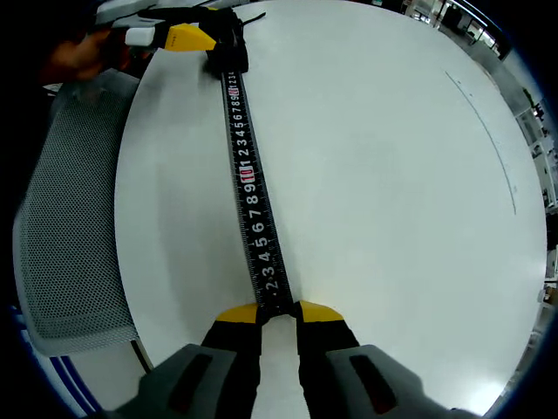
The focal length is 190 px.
**What is the distance between the camera and the blade at (248, 175)? (in cm) Number only.**
13.1

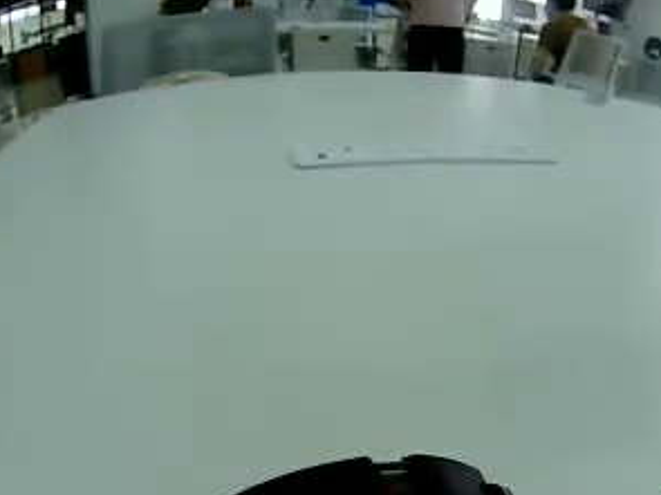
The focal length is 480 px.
**What is the distance between the camera and the surface at (550, 166)? (in cm) Number only.**
49.1

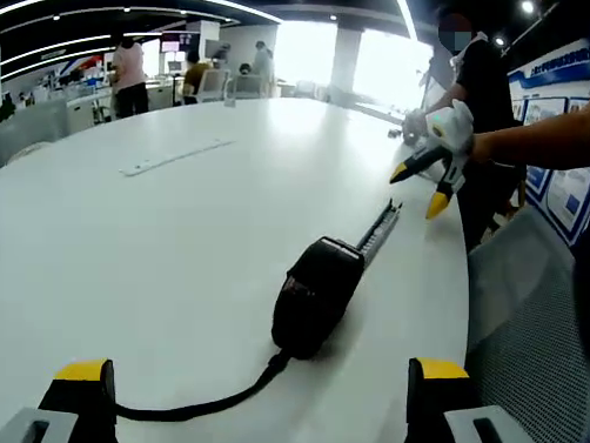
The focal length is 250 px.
**What is the distance between the camera and the thin black strap at (206, 407)? (in cm) Number only.**
12.9

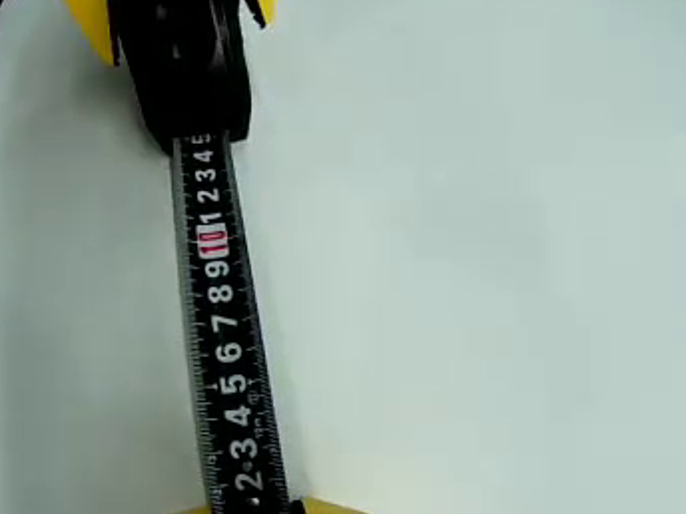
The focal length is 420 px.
**What is the distance between the camera and the blade at (228, 357)? (in cm) Number only.**
12.0

